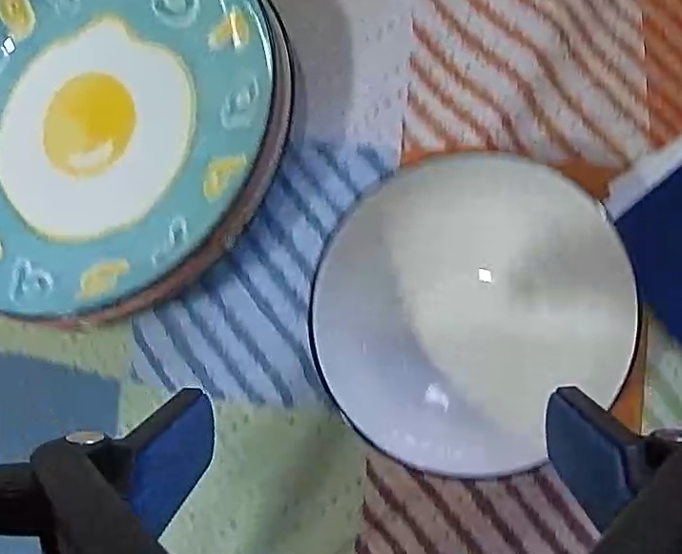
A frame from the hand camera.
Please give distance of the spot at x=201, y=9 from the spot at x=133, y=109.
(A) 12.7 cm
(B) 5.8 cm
B
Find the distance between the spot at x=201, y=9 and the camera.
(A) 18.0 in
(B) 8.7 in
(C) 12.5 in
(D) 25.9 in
C
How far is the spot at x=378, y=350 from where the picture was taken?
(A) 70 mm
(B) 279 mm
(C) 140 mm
B
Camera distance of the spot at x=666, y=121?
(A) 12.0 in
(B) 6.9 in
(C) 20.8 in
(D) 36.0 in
A
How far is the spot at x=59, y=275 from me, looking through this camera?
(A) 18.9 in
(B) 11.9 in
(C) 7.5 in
B
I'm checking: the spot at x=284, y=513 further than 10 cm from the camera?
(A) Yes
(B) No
A
